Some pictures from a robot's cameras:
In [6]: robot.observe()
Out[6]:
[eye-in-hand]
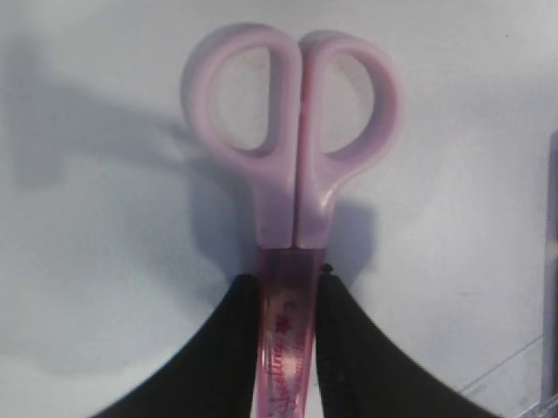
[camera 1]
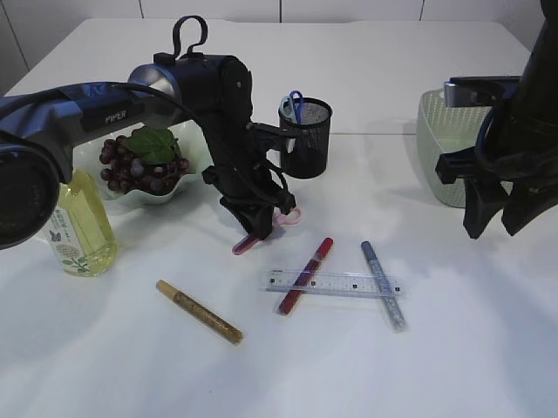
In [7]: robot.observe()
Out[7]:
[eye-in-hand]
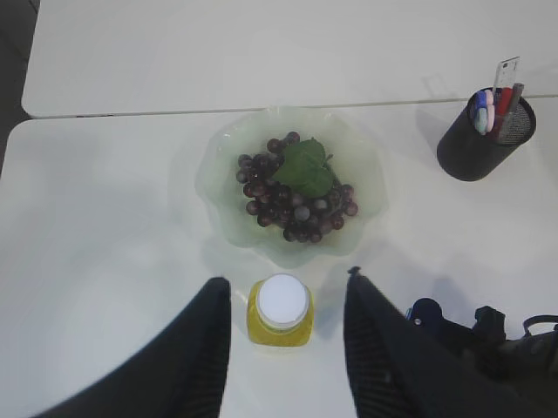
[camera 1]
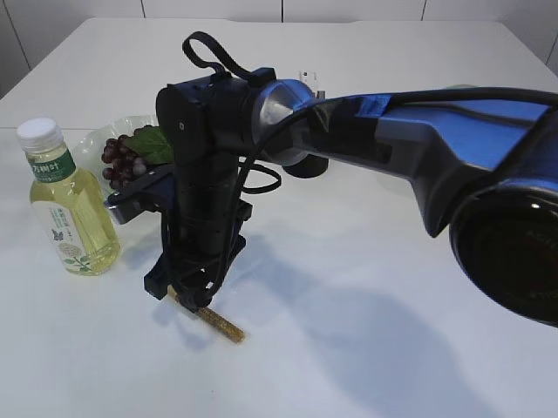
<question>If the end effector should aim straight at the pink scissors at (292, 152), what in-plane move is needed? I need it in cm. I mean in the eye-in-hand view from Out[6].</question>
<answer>0.1 cm to the right, 4.4 cm up.</answer>
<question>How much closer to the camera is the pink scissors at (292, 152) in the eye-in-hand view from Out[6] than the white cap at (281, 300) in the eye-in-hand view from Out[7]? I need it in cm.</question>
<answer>21.9 cm.</answer>
